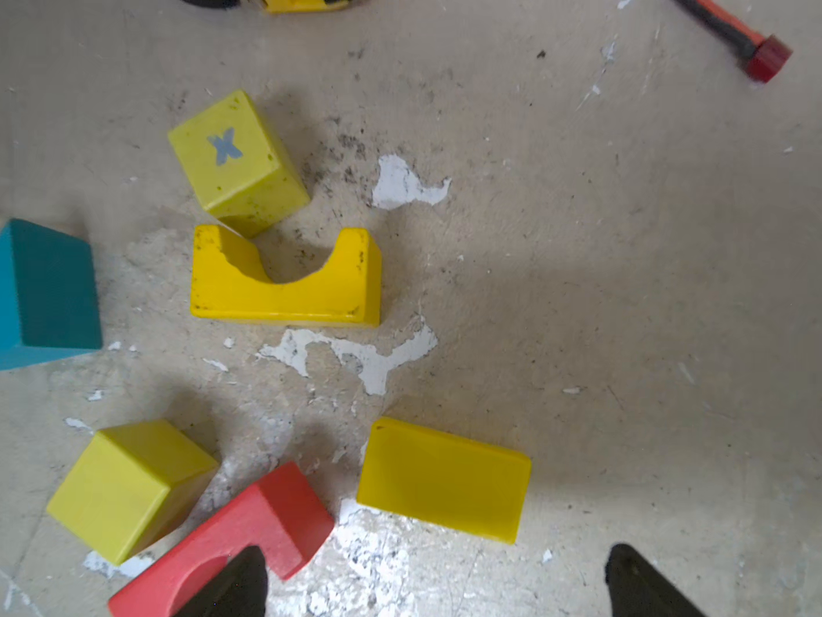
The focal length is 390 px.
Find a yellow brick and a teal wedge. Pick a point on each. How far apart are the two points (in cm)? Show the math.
Yellow brick: pixel (442, 479), depth ~ 13.7 cm
Teal wedge: pixel (17, 302), depth ~ 12.7 cm
Difference in the image plane ~ 15.0 cm
Depth difference = 13.7 - 12.7 = 1.0 cm
Straight-line distance = sqrt(difference in the image plane**2 + depth difference**2) = sqrt(15.0**2 + 1.0**2) = 15.0 cm
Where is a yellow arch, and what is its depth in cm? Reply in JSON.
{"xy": [289, 289], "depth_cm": 12.6}
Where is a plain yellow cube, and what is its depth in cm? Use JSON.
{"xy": [129, 488], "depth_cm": 12.4}
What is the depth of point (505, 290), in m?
0.154
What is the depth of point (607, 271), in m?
0.154
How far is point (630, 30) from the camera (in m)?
0.157
